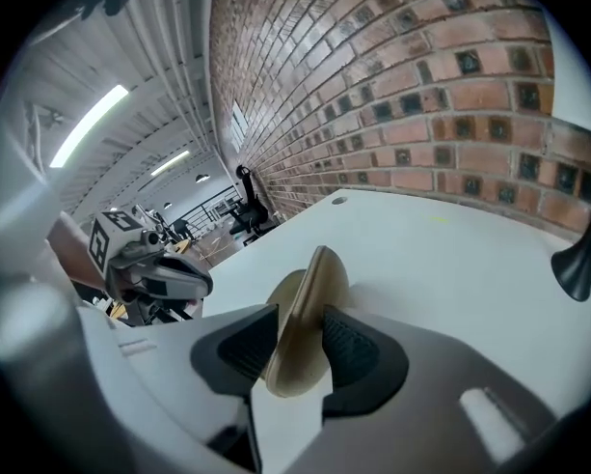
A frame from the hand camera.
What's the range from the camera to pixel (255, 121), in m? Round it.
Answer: Estimated at 0.90 m.
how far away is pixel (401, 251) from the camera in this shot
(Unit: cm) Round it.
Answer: Pixel (401, 251) sits about 22 cm away.
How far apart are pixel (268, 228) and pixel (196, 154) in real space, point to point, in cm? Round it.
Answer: Around 355 cm, point to point.
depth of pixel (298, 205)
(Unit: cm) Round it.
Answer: The camera is 114 cm from pixel (298, 205).
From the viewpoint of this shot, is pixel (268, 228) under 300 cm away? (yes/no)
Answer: yes
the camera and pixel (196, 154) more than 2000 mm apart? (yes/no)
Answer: yes
